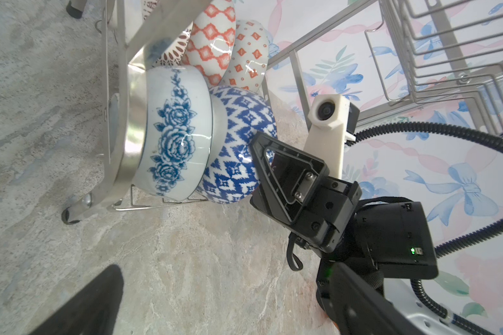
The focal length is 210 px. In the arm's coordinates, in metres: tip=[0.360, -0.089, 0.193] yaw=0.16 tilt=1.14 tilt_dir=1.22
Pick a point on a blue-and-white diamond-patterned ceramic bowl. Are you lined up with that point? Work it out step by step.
Blue-and-white diamond-patterned ceramic bowl: at (243, 116)
Going straight down, the gripper lands at: (87, 271)
Gap right in the picture ≈ 0.042 m
Gap up in the picture ≈ 0.109 m
Picture right, in the arm's axes = (cos(yaw), sin(yaw)) = (cos(0.16), sin(0.16)) = (0.987, 0.159)
Picture up, in the arm's axes = (-sin(yaw), cos(yaw)) = (-0.159, 0.987)
Move = gap right · picture right + gap up · picture up = 0.042 · (0.987, 0.159) + 0.109 · (-0.159, 0.987) = (0.024, 0.114) m
Goal = tip + move = (0.360, -0.089) + (0.024, 0.114) = (0.384, 0.025) m
Length of the move = √(0.024² + 0.114²) = 0.116 m
Lined up (within 0.02 m)? 0.116 ≥ 0.02, so no
